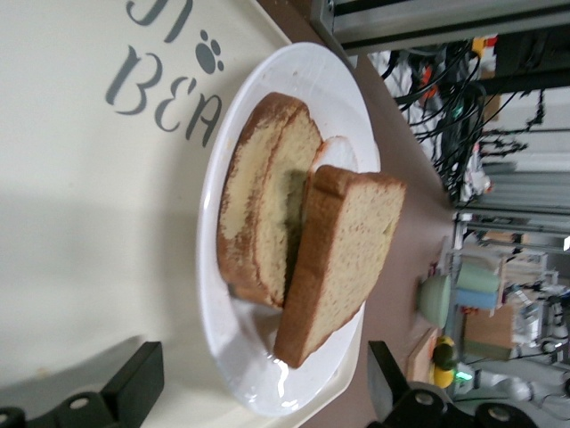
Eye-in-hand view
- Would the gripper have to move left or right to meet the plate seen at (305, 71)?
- right
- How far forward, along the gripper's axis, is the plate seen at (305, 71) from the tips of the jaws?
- 42 millimeters
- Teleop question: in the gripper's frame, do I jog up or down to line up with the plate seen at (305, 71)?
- up
